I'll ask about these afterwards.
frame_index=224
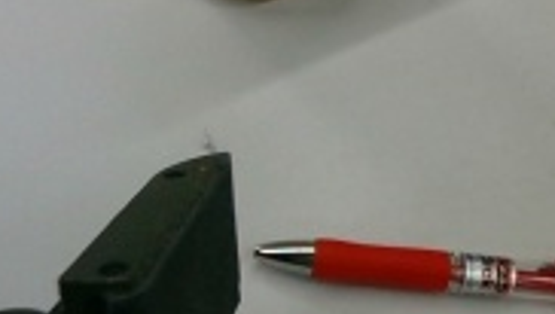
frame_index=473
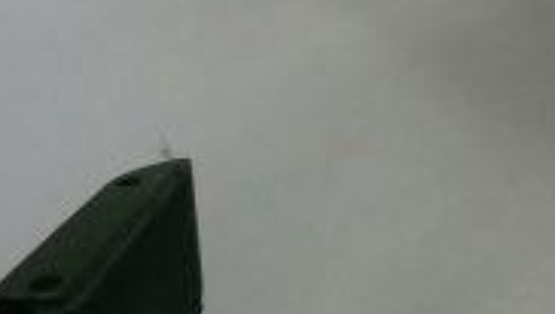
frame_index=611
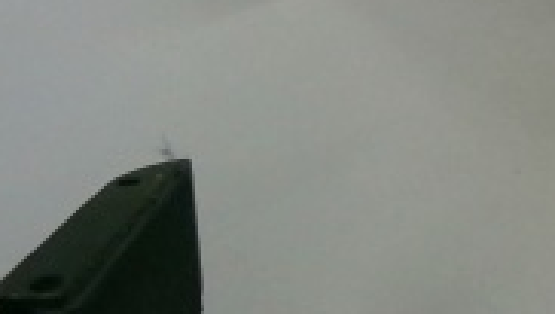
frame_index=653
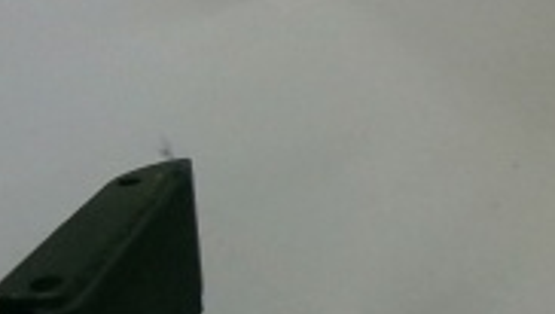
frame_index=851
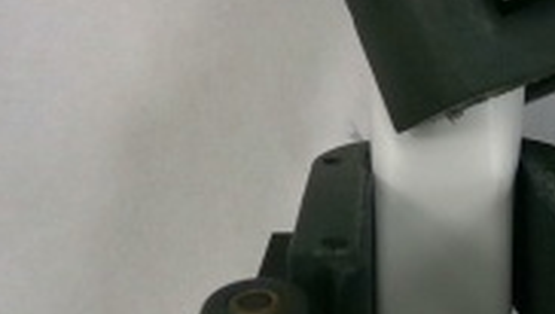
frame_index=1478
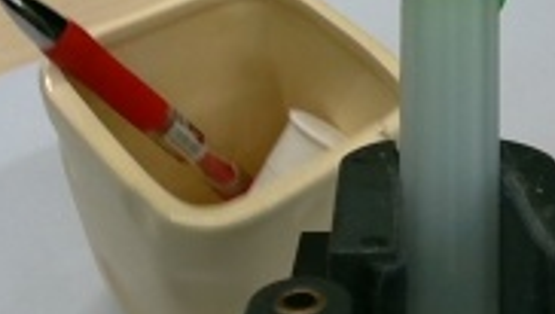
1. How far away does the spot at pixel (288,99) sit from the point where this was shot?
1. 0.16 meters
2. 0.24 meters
2
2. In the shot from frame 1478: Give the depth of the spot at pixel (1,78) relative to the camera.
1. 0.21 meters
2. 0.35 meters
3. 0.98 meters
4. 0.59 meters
2
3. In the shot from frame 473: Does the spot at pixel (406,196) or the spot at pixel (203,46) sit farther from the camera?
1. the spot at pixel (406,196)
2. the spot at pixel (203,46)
2
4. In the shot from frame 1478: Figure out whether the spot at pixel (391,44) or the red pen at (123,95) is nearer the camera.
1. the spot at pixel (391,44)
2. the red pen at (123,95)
2
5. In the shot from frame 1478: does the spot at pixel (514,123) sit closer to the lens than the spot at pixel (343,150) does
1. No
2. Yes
1
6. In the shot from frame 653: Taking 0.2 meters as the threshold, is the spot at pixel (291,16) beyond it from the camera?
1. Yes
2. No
1
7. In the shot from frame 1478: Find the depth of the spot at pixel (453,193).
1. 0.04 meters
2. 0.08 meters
2
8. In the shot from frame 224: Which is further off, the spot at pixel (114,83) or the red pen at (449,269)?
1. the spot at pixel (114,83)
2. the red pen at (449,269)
1
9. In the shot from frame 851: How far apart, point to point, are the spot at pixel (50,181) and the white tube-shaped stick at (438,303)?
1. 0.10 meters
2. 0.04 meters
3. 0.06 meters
1
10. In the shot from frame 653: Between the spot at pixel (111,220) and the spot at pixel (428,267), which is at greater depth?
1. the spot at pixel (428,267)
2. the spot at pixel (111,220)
1
